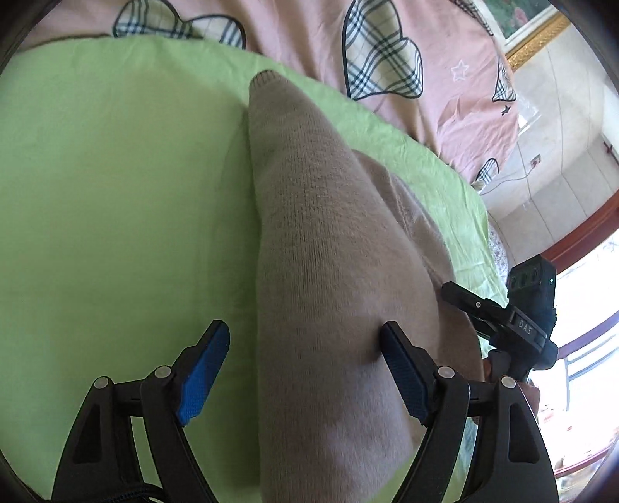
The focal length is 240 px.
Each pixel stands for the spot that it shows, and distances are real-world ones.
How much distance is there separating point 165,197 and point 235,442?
0.174m

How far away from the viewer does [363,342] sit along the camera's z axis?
0.101 metres

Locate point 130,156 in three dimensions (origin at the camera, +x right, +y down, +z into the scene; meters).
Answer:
(-0.123, -0.074, 0.123)

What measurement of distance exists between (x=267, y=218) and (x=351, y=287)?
6.1 cm

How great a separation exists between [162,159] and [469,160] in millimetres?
715

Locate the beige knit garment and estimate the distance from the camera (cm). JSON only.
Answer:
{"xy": [329, 271], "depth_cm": 10.9}

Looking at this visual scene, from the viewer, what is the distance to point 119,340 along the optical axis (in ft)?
0.353

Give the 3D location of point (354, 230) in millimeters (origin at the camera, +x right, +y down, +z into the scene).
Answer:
(25, -16, 122)

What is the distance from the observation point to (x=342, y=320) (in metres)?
0.102

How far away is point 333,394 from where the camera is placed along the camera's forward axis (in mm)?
90

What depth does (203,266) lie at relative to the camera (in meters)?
0.151

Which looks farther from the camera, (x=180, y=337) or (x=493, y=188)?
(x=493, y=188)

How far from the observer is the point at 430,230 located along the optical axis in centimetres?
22.1

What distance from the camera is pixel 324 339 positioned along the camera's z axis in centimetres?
9.8

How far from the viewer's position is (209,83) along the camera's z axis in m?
0.181

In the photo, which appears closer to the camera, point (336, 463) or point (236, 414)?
point (336, 463)

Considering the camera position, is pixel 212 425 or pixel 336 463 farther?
pixel 212 425

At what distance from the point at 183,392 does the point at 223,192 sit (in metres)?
0.142
